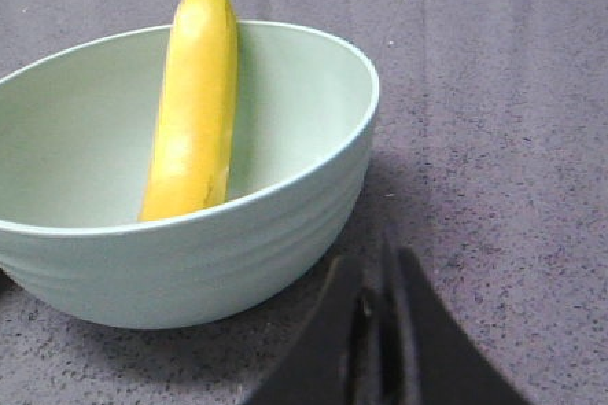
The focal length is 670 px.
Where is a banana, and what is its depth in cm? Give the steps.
Location: (190, 166)
Edge pixels: (161, 98), (234, 110)
Size in pixels = √((234 − 161)² + (110 − 98)²) = 74 px
Actual size ≈ 3.9 cm
Distance from the camera = focal length × actual size ÷ size in pixels = 670 × 3.9 ÷ 74 = 35.3 cm
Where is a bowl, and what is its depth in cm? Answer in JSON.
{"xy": [40, 164], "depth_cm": 35.8}
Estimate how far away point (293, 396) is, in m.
0.07
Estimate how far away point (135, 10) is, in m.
0.72
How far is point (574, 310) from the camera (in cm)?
32.2
